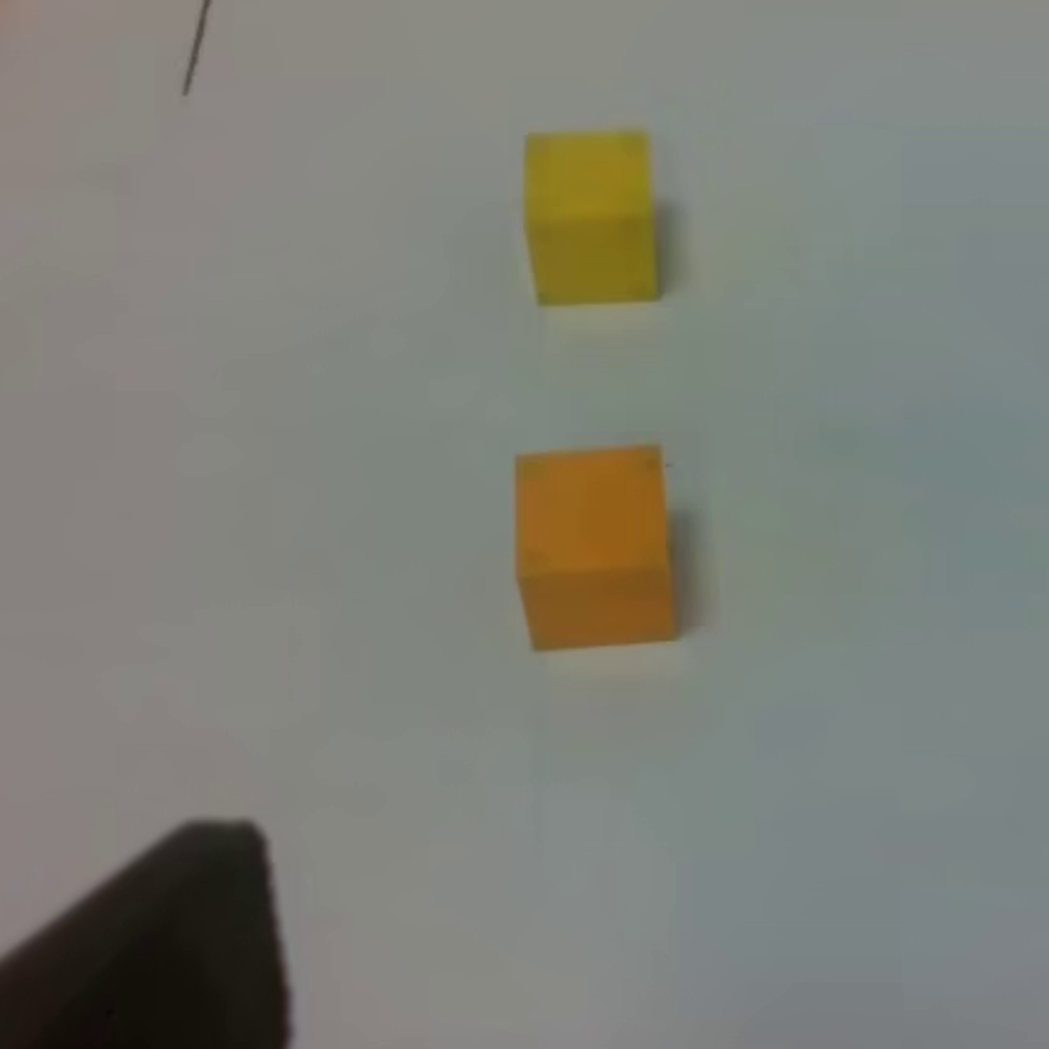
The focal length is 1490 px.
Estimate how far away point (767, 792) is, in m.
0.389
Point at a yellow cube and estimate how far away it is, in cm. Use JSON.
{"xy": [588, 178], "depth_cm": 47.0}
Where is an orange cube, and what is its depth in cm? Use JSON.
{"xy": [593, 571], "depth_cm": 38.1}
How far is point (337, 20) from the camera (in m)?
0.598
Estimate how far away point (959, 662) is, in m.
0.415
